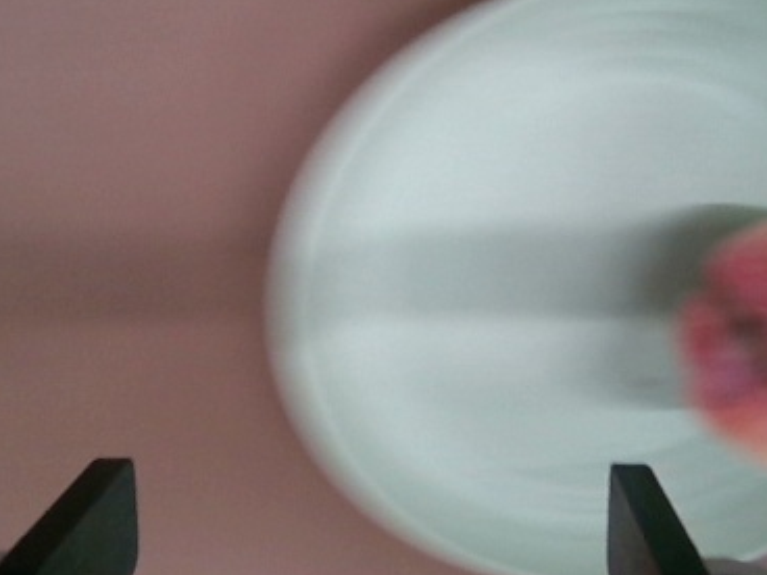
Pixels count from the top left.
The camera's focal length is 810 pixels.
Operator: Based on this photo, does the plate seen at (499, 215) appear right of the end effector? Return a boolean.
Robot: true
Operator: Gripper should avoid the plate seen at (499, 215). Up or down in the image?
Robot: down
